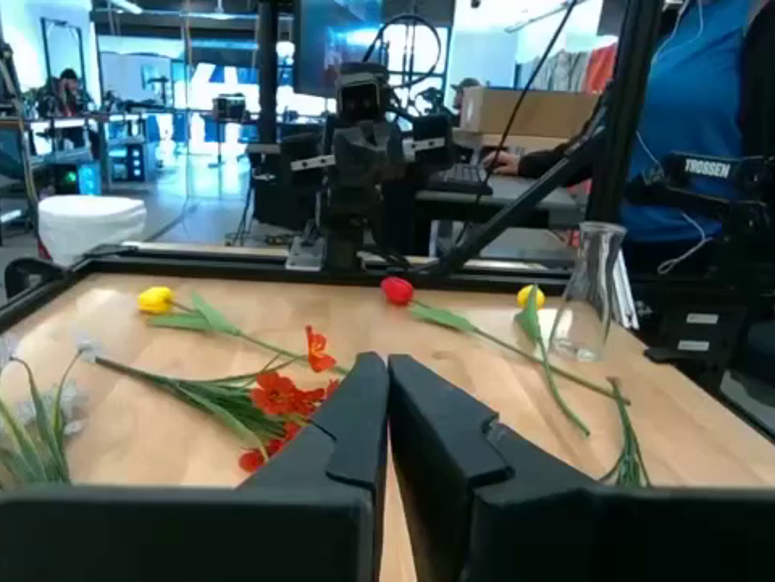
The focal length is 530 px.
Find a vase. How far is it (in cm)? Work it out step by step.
Position in the image: (580, 332)
Opposite edges: (569, 284), (614, 297)
Size in the image = sqrt((614 - 569)**2 + (297 - 284)**2) = 47 px
Physical size ~ 4.8 cm
Depth = focal length * physical size / size in the image = 530 * 4.8 / 47 = 54.1 cm
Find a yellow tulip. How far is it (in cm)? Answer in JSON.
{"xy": [157, 298], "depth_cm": 61.8}
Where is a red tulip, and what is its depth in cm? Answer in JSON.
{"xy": [396, 288], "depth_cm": 68.6}
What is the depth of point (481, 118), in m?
2.152
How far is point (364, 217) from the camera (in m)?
0.739
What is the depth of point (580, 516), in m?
0.038
